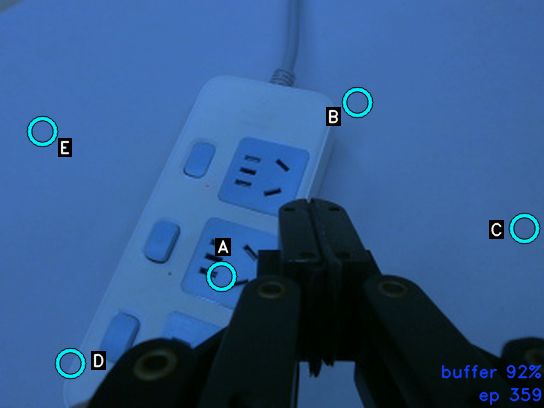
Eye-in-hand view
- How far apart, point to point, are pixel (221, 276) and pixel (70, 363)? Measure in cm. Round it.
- 9cm
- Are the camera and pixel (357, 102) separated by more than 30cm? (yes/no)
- no
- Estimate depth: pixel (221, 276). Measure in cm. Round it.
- 15cm
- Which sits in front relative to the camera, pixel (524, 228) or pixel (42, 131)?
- pixel (524, 228)
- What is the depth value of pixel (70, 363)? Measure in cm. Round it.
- 18cm
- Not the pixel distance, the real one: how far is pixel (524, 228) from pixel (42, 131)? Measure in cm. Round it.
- 28cm
